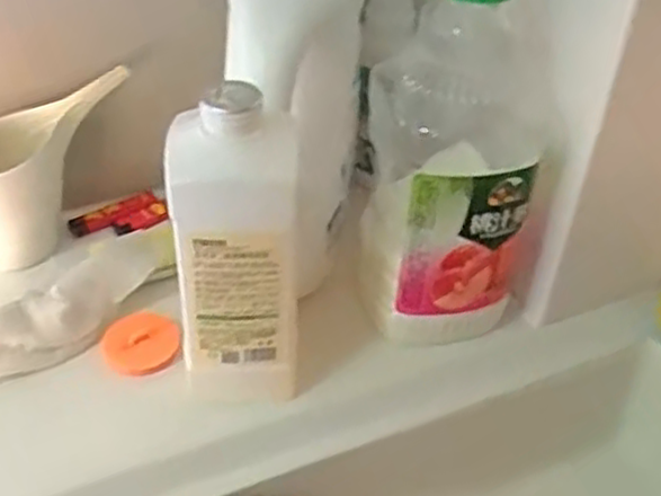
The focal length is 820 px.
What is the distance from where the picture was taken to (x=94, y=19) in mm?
680

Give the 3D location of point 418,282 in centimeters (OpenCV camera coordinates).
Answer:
(6.3, 2.5, 59.4)

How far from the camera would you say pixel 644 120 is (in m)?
0.581

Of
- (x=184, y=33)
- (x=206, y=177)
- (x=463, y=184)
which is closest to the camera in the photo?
(x=206, y=177)

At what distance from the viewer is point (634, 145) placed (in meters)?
0.591

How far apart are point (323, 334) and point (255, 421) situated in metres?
0.122

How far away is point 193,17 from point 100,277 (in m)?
0.225

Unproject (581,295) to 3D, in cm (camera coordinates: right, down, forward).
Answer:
(20.4, 3.9, 66.5)

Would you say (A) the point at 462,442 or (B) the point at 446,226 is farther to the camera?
(A) the point at 462,442

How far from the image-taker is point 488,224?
57.0 cm

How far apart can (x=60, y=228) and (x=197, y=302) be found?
270 millimetres

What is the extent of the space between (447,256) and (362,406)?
12.8cm

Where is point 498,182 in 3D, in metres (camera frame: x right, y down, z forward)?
(0.112, -0.044, 0.547)

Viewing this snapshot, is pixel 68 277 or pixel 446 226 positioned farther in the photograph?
pixel 68 277

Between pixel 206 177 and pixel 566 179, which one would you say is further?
pixel 566 179

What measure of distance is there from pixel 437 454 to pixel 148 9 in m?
0.425

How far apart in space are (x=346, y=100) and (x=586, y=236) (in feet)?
0.689

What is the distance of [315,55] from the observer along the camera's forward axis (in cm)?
55.9

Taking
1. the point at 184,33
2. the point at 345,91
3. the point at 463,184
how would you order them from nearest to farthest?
the point at 463,184 → the point at 345,91 → the point at 184,33

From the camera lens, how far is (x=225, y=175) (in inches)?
19.02

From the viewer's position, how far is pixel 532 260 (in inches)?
24.68

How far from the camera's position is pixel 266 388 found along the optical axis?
0.587 meters

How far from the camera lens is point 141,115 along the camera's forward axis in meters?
0.739
